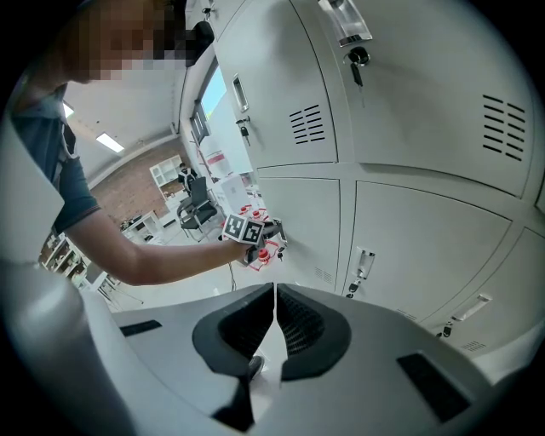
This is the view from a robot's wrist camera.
- farther object (pixel column 314, row 202 | pixel column 284, row 189): Pixel column 284, row 189.
- farther of pixel column 193, row 152 and pixel column 384, row 146: Pixel column 193, row 152.
- camera-to-pixel column 185, row 289 distance: 78.4 cm.
- lens-to-pixel column 364, row 257 distance: 24.8 cm.
- measured depth of pixel column 306, row 302: 6.8 cm.
- pixel column 284, row 189 to pixel column 314, row 202 straight line: 9.4 cm.
